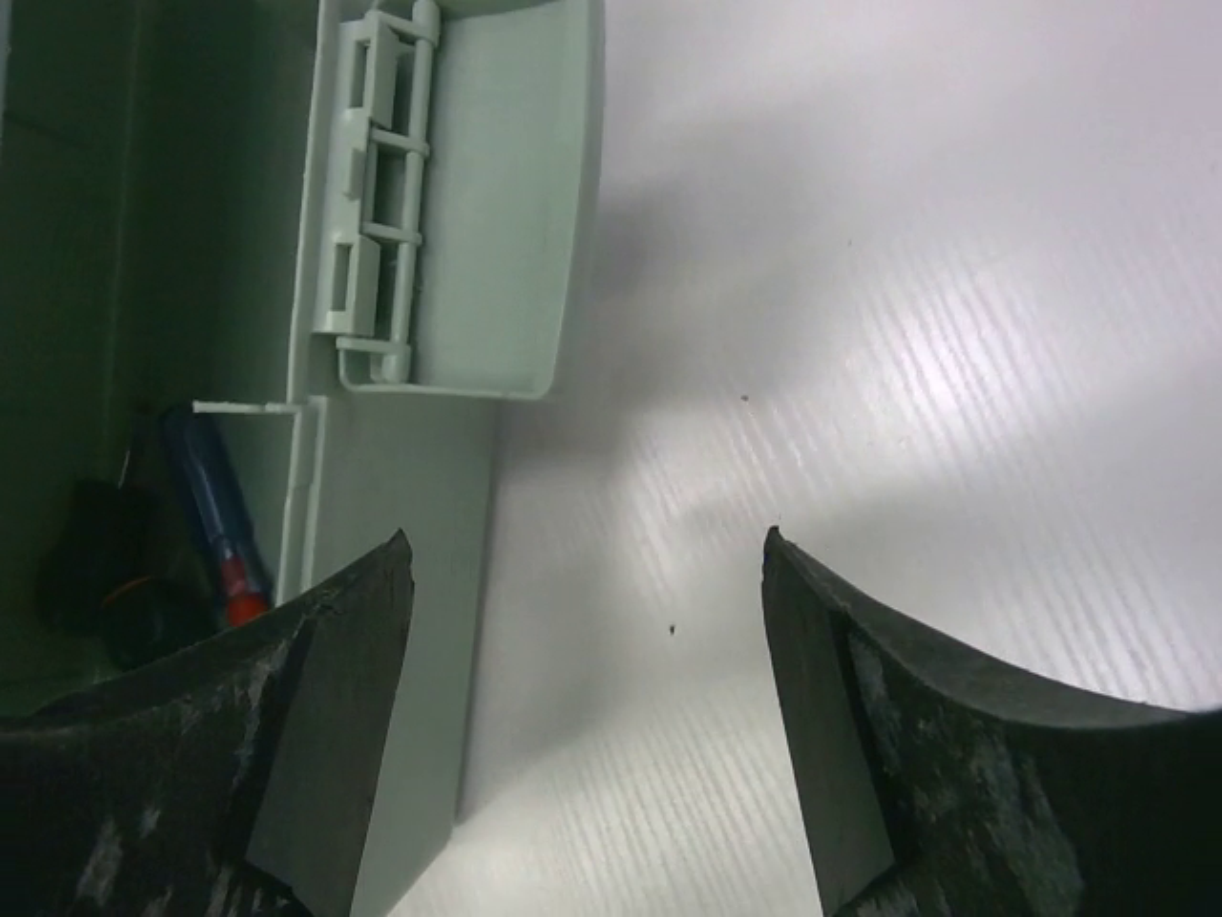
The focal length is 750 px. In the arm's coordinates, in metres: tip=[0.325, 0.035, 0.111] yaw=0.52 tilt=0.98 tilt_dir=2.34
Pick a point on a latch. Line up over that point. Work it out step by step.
Latch: at (377, 191)
Going straight down, the gripper lands at: (703, 541)
Offset right in the picture: about -0.048 m
Offset up in the picture: about 0.082 m
Picture right, in the arm's axes = (cos(yaw), sin(yaw)) = (cos(0.52), sin(0.52)) = (0.868, 0.497)
Picture up, in the arm's axes = (-sin(yaw), cos(yaw)) = (-0.497, 0.868)
Move = offset right * picture right + offset up * picture up = -0.048 * (0.868, 0.497) + 0.082 * (-0.497, 0.868) = (-0.082, 0.047) m
Target = tip + move = (0.325, 0.035) + (-0.082, 0.047) = (0.243, 0.082) m
Length of the move = sqrt((-0.082)^2 + 0.047^2) = 0.095 m
Already lined up (within 0.02 m)? 0.095 >= 0.02, so no
